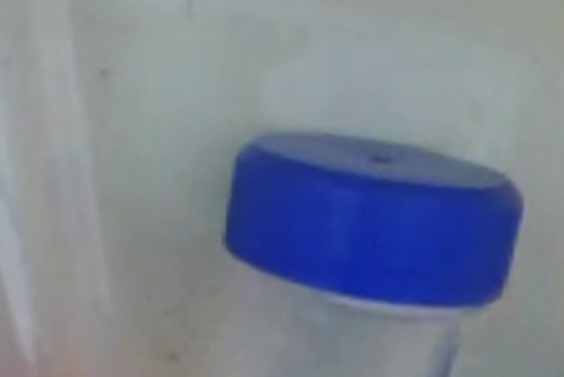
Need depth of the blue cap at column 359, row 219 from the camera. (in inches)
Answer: The depth is 4.6 inches.
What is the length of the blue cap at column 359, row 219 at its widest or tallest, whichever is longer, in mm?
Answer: About 36 millimetres, I think.
